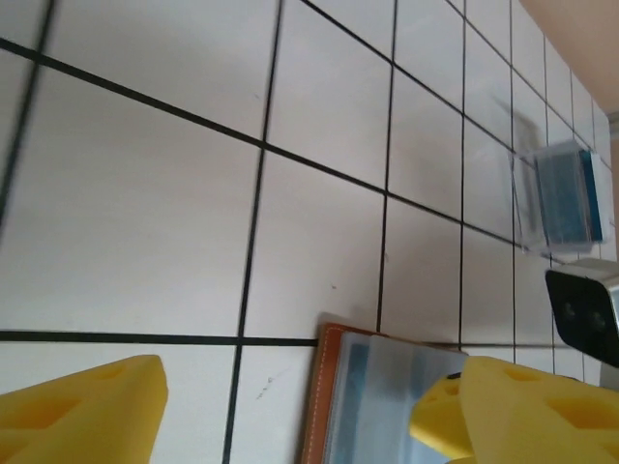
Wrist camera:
**Question:** Depth estimate for pixel (576, 416), please. Tell me briefly.
**Answer:** Somewhere near 2.7in.

**Question:** Does pixel (14, 23) appear closer to the camera than pixel (287, 37) in this picture? Answer yes or no.
**Answer:** Yes.

**Question:** Work out how far pixel (576, 416) is from pixel (14, 23). Tell me briefly.
**Answer:** Straight line: 7.9in.

**Question:** Pixel (599, 108) and pixel (544, 344): distance? Tell me briefly.
**Answer:** roughly 18.7in

**Question:** Which object, pixel (401, 142) or pixel (544, 344), has more distance to the camera? Answer in a sentence.
**Answer:** The farther one is pixel (544, 344).

**Question:** Could you figure out which of pixel (599, 108) and pixel (94, 263) is farther away? Answer in a sentence.
**Answer:** Pixel (599, 108) is deeper.

